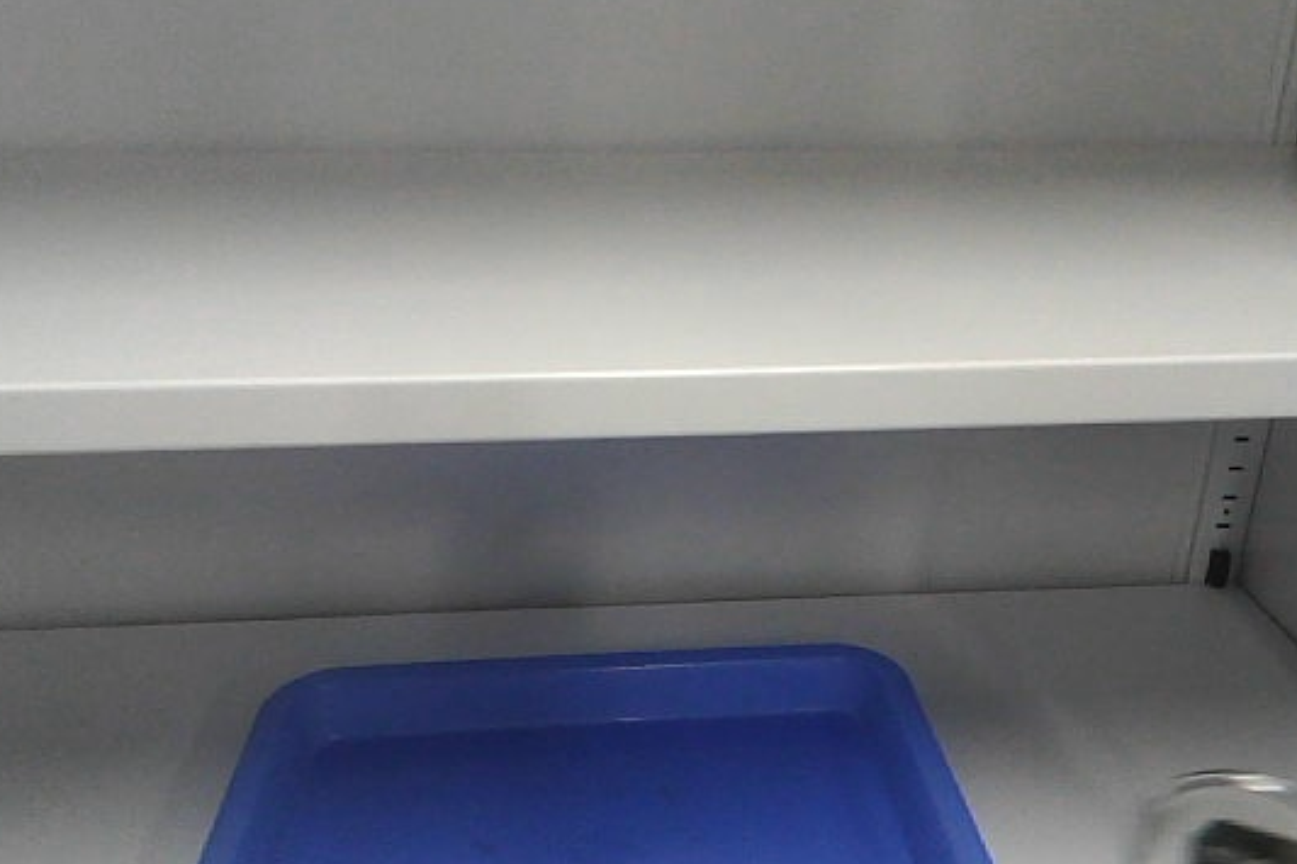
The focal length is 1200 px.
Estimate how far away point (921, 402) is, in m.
0.33
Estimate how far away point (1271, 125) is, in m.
0.67
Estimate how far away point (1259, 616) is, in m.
0.75
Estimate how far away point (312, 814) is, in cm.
57.2
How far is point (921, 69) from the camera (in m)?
0.65
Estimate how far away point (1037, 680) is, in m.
0.69
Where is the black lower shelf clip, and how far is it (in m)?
(1220, 558), 0.779 m
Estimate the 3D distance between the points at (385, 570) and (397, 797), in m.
0.19
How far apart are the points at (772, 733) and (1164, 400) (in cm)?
33.7
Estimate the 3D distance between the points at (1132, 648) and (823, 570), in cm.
19.3
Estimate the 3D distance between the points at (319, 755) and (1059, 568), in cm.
47.1
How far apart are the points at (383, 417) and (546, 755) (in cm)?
33.2
